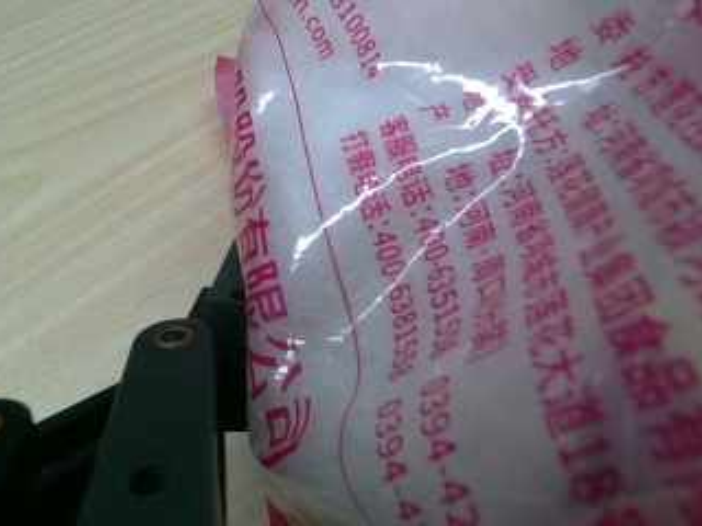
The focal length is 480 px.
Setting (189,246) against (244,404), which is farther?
(189,246)

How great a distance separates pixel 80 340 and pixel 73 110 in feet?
0.287

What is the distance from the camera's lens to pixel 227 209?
0.138 meters

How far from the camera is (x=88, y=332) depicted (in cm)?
11.9

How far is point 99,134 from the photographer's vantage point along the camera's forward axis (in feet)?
0.502

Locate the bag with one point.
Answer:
(525, 272)

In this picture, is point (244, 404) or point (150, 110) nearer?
point (244, 404)

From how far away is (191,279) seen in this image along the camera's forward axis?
126 millimetres

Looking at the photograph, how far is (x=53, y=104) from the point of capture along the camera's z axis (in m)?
0.161

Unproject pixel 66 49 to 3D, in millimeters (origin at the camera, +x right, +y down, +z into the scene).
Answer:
(-108, -82, 176)

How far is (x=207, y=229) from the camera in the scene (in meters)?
0.134

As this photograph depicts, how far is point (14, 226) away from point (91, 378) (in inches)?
2.25

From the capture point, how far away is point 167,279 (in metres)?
0.126

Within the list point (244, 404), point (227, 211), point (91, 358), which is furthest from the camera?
point (227, 211)

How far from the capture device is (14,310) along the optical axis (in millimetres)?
121

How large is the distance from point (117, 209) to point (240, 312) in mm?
80

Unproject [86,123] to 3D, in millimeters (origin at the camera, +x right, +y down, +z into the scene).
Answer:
(-89, -47, 156)
